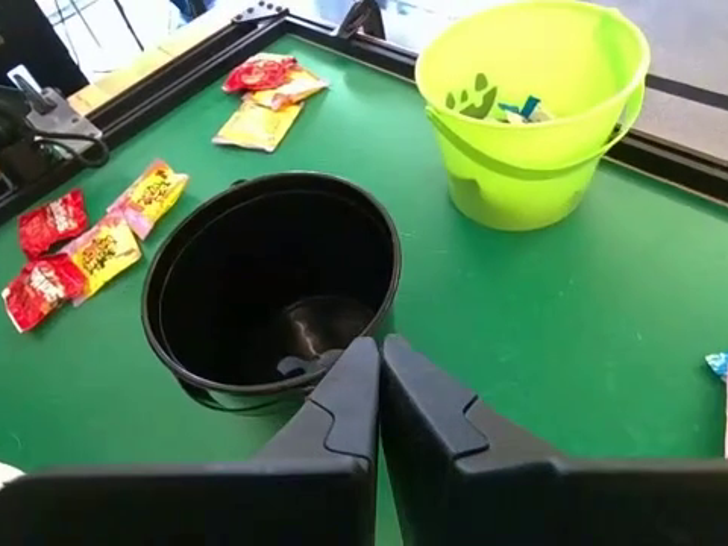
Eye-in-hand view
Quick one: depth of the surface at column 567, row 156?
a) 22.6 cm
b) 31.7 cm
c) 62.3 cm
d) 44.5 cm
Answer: b)
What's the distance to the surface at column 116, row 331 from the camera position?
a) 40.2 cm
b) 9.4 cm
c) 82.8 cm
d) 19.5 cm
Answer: a)
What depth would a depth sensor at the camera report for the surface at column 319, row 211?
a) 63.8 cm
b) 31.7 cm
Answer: b)
